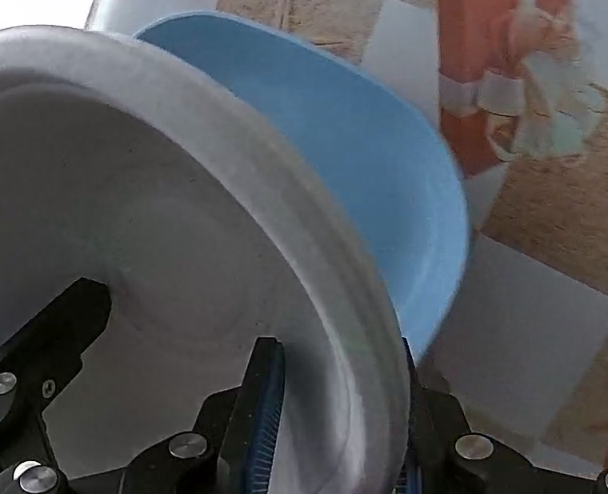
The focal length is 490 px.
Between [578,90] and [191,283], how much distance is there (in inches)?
5.49

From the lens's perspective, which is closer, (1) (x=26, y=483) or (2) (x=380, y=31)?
(1) (x=26, y=483)

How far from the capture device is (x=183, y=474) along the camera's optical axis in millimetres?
75

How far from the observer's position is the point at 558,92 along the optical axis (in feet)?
0.456

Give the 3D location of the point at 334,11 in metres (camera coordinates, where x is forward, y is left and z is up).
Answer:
(0.156, -0.010, 0.080)

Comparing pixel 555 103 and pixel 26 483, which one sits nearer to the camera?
pixel 26 483

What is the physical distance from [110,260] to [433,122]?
11.5 centimetres

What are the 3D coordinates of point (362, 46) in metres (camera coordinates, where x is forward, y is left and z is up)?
(0.156, -0.020, 0.068)

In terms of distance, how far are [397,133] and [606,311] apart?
9.6 cm

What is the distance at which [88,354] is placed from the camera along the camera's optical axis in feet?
0.501

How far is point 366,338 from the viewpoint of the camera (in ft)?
0.247

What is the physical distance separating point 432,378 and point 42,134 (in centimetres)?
15.3

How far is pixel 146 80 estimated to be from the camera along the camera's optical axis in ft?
0.220

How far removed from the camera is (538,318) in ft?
0.516

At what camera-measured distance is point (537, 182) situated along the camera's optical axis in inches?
5.83

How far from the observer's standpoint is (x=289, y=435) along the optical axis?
4.63 inches

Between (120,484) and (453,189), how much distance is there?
0.401 feet

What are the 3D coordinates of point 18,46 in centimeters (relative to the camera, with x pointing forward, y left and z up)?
(7.6, 5.4, 3.7)

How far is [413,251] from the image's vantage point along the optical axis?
0.158m

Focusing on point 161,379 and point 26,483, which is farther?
point 161,379

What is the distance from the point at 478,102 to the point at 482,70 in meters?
0.011
